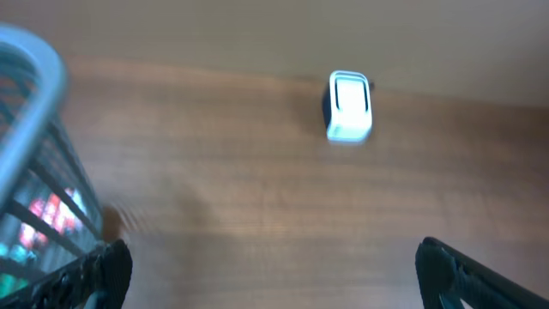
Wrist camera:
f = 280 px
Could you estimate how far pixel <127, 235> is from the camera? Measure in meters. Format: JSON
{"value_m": 0.429}

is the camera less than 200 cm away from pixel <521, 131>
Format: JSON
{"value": true}

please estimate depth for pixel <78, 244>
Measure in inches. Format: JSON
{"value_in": 12.4}

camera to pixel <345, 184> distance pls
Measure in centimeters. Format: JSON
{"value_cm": 55.0}

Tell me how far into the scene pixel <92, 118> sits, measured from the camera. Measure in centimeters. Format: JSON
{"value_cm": 52.8}

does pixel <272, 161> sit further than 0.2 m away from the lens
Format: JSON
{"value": true}

